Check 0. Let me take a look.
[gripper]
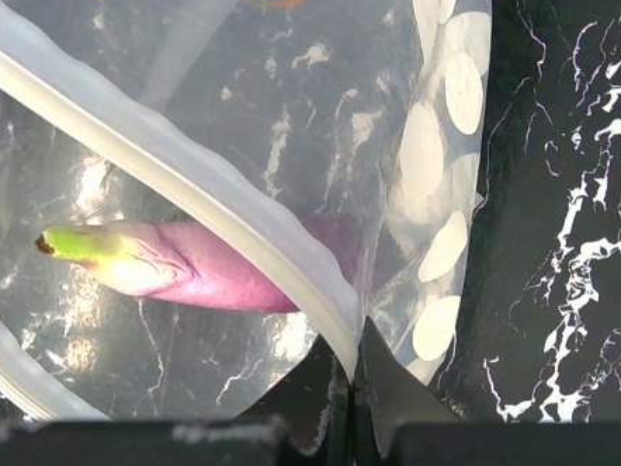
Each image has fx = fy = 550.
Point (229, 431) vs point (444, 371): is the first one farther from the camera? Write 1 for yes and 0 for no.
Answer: 0
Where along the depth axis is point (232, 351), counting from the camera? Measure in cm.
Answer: 35.5 cm
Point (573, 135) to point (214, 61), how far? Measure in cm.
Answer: 21.9 cm
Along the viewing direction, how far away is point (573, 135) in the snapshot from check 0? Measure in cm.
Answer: 32.9 cm
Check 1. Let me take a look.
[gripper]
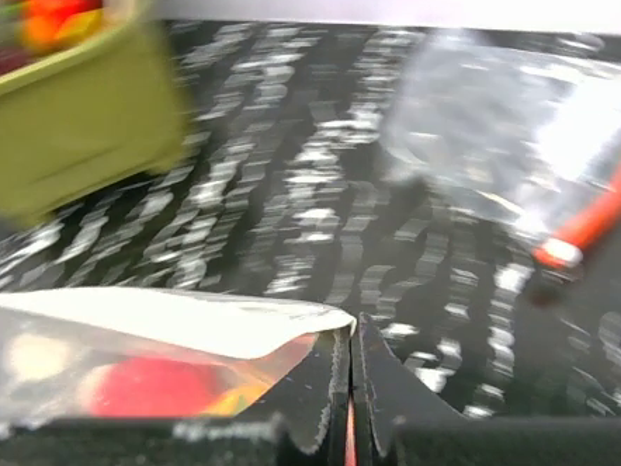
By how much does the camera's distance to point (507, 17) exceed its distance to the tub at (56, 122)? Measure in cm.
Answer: 10.1 cm
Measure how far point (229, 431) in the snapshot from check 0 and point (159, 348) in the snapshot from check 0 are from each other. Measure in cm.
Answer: 33.8 cm
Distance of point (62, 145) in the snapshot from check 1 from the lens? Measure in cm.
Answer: 55.3 cm
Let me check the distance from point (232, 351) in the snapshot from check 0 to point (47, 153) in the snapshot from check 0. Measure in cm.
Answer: 15.9 cm
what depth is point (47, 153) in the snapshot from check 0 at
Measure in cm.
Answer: 32.3 cm
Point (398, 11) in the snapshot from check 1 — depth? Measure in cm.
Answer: 69.2 cm
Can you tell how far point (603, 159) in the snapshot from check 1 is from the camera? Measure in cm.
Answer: 47.6 cm
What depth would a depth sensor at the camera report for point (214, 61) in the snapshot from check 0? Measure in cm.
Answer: 31.5 cm
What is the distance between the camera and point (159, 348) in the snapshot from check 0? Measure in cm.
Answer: 35.3 cm
